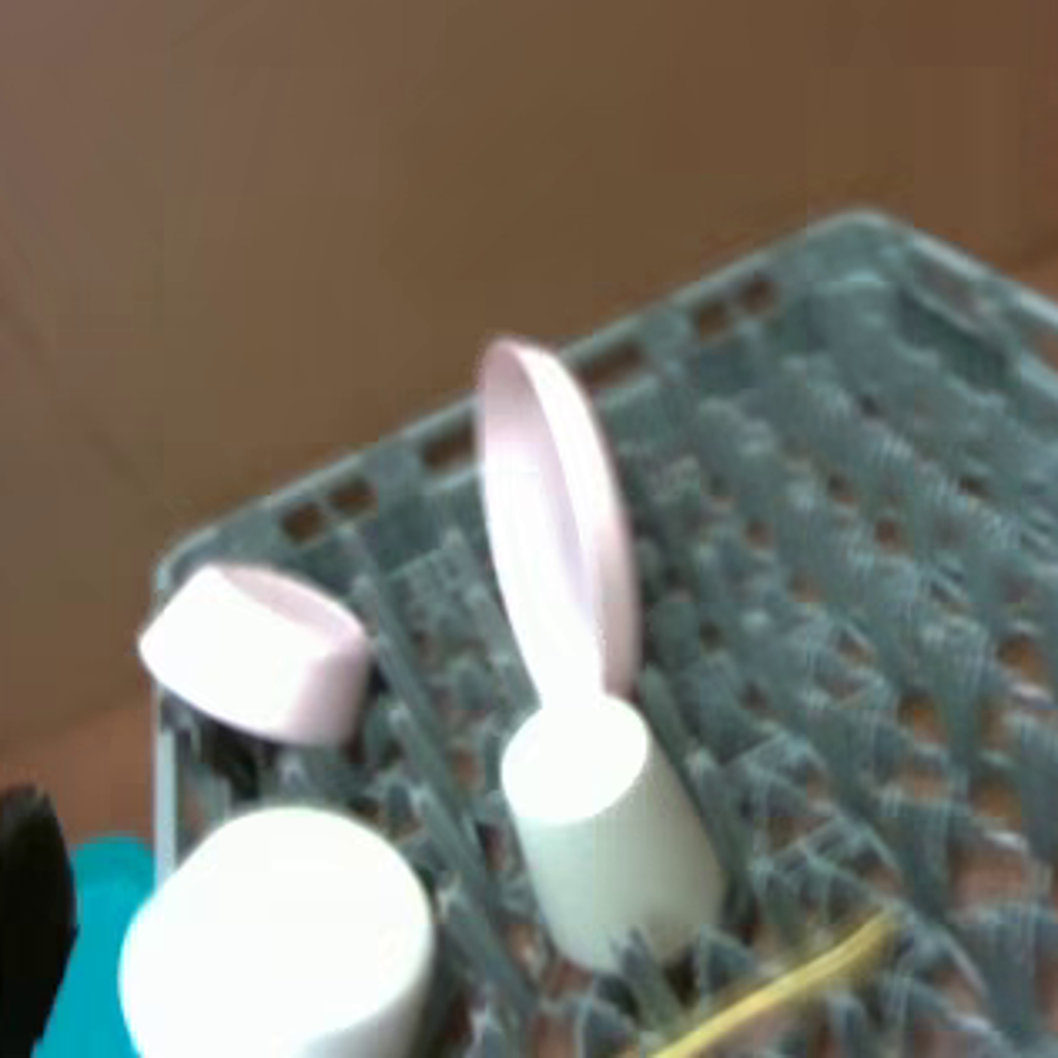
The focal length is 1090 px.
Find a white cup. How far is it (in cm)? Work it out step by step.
Location: (627, 872)
Edge pixels: (524, 860), (692, 804)
Size in pixels = sqrt((692 - 524)^2 + (860 - 804)^2) = 177 px
Physical size ≈ 6.6 cm
Distance = focal length * physical size / size in pixels = 1090 * 6.6 / 177 = 40.6 cm
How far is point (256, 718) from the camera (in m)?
0.513
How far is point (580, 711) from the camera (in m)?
0.422
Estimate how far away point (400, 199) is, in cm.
61.6
